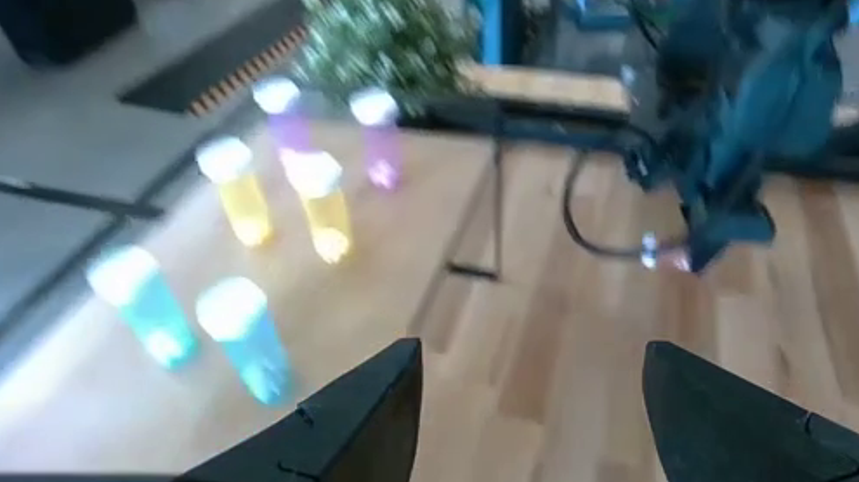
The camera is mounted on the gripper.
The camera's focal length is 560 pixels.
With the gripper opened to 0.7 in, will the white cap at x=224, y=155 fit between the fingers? No
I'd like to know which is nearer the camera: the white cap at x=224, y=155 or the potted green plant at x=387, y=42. The white cap.
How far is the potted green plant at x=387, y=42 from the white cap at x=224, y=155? Straight line: 251 mm.
